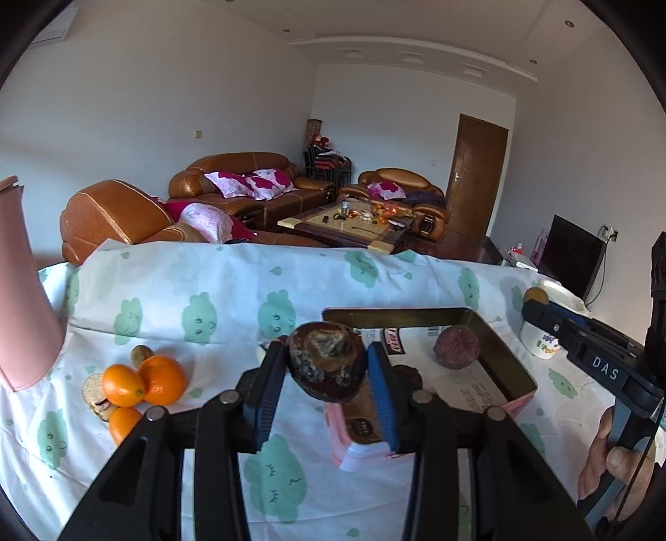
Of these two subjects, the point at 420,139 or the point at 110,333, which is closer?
the point at 110,333

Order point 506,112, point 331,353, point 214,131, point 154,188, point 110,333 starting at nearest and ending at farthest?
point 331,353, point 110,333, point 154,188, point 214,131, point 506,112

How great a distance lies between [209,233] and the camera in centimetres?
114.2

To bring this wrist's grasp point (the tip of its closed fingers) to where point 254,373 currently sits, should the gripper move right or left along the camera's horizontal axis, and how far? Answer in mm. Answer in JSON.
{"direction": "left", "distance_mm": 27}

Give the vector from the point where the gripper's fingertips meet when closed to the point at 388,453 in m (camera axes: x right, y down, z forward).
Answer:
(0.042, 0.076, 0.007)

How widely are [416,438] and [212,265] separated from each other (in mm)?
286

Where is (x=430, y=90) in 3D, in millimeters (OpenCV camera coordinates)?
(1743, -3243, 3061)

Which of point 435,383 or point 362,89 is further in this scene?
point 362,89

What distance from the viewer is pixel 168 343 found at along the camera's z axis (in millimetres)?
233

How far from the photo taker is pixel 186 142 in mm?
2039

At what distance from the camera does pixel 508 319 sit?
0.34 m

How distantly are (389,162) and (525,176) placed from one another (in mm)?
2247

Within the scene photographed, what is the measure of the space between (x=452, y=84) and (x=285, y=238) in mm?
4080

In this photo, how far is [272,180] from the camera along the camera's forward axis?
2.69 metres

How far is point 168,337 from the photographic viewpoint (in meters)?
0.24

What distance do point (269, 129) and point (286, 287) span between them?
3.69m

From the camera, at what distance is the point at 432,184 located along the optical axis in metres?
3.74

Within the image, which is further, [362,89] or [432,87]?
[362,89]

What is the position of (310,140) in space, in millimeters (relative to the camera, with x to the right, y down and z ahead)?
(-267, -2492, 3908)

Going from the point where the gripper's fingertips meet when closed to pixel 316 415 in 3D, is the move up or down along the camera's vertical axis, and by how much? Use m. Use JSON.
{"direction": "down", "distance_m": 0.075}

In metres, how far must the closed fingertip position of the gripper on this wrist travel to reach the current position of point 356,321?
0.14

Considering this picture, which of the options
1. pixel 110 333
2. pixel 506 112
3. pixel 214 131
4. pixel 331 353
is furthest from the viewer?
pixel 506 112

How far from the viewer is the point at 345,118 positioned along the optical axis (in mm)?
3764

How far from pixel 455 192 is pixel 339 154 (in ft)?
6.91

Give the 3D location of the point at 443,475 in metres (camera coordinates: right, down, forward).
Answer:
(0.029, 0.046, 0.044)

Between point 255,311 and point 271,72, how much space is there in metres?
3.88

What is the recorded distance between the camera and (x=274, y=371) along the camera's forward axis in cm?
9.4
